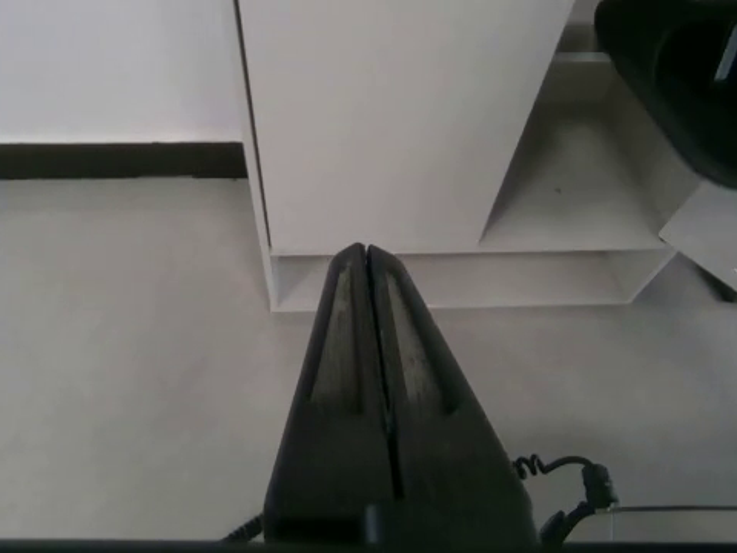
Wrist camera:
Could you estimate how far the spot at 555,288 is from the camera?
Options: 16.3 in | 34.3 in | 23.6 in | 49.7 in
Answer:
23.6 in
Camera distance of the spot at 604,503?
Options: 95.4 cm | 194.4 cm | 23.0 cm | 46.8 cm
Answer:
46.8 cm
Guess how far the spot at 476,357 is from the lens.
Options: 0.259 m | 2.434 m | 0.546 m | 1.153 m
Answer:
0.546 m
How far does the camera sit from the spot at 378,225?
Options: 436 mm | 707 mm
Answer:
436 mm
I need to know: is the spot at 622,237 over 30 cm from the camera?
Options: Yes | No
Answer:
Yes
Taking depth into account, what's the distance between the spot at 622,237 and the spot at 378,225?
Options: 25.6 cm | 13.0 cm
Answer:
25.6 cm
